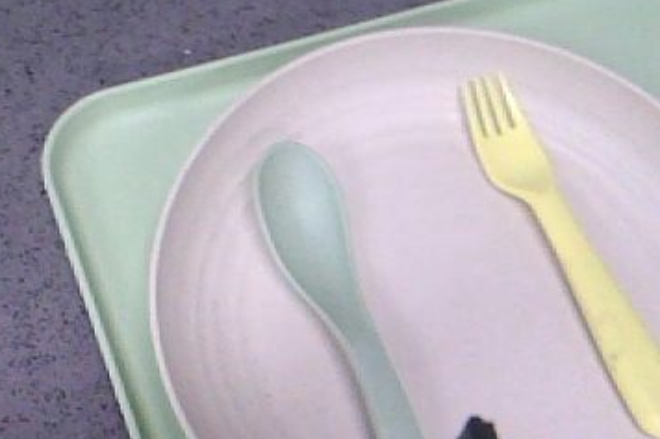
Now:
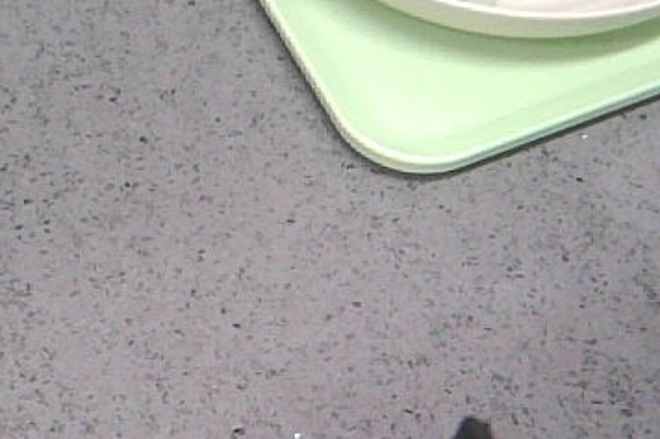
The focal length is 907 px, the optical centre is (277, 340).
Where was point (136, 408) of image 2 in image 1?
out of view
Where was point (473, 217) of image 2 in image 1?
out of view
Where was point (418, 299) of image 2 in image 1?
out of view
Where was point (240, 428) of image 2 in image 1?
out of view
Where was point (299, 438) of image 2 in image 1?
out of view
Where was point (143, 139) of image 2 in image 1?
out of view
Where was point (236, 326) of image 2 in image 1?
out of view
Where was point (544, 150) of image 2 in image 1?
out of view
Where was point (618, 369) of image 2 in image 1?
out of view
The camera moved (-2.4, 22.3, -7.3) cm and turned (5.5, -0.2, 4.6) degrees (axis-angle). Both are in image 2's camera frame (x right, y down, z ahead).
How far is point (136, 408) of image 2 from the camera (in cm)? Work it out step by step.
Match in image 1: out of view, so can't triangulate
Estimated depth ≈ 29.4 cm
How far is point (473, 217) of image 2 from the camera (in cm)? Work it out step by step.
Match in image 1: out of view, so can't triangulate
Estimated depth ≈ 33.6 cm
